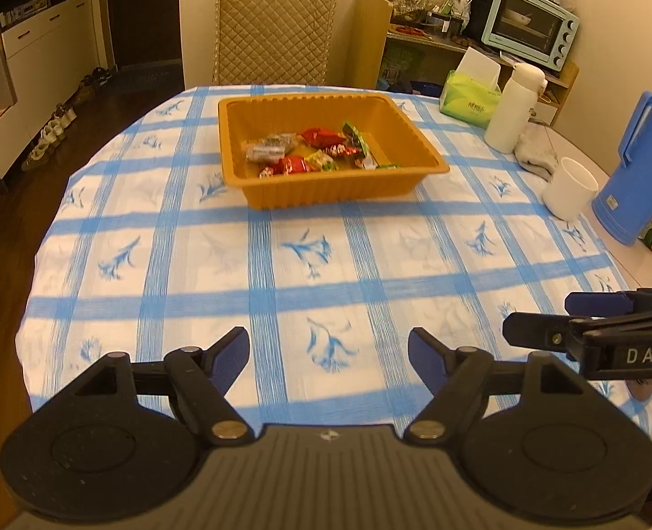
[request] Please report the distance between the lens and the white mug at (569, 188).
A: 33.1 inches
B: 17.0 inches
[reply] B
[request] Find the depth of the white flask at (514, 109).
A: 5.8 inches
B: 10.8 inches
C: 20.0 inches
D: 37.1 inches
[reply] C
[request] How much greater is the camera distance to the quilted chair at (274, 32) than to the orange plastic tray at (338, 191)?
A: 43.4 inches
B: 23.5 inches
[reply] B
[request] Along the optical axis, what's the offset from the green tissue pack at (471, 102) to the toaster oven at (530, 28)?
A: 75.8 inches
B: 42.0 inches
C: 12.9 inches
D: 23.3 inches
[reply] C
